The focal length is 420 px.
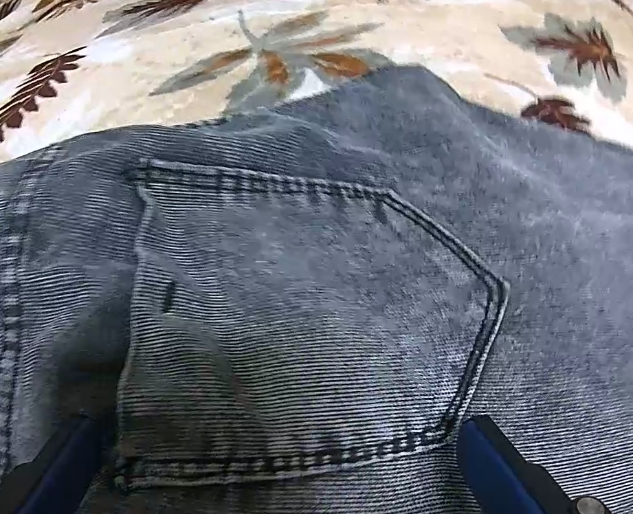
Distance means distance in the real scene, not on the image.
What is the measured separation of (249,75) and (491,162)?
16.0cm

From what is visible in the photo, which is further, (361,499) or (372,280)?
(372,280)

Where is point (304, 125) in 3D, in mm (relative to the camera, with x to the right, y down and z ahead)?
(-4, -55, 169)

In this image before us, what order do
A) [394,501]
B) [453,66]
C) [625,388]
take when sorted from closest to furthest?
1. [394,501]
2. [625,388]
3. [453,66]

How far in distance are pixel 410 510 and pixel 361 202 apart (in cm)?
10.8

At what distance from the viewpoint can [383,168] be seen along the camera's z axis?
167 millimetres

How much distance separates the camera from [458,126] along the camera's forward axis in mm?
176

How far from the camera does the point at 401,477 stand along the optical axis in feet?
0.33

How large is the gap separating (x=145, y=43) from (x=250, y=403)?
0.31 meters

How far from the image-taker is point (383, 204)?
15.9 cm

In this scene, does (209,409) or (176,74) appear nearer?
(209,409)

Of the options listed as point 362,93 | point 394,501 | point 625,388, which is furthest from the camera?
point 362,93

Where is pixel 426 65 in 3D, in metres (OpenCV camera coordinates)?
(0.075, -0.128, 0.254)

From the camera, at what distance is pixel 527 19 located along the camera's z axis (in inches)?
12.11

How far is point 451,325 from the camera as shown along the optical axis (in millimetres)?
129

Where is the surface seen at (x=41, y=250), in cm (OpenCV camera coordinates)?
(-9.0, -0.4, 11.8)

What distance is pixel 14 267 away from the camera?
0.11 meters

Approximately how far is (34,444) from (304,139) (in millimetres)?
146

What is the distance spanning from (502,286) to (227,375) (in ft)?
0.32

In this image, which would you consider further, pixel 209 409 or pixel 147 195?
pixel 147 195

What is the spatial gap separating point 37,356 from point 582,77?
0.37 m

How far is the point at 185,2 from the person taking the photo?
0.34 m

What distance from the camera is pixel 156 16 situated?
0.33m
